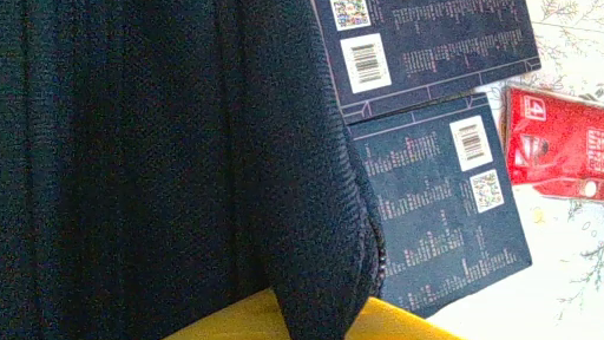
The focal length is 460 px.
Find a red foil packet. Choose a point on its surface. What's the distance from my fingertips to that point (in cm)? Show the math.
Where the fingertips would meet: pixel (311, 307), depth ~ 9.4 cm
Red foil packet: pixel (570, 156), depth ~ 35.8 cm
Forward = object depth - fingertip depth = 35.8 - 9.4 = 26.4 cm
Right of the fingertips ~ 20.9 cm
Down from the fingertips ~ -2.1 cm
Distance = sqrt(forward**2 + right**2 + down**2) = sqrt(26.4**2 + 20.9**2 + (-2.1)**2) = 33.7 cm
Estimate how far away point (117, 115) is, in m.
0.10
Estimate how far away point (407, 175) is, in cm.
28.9
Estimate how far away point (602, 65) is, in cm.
39.9
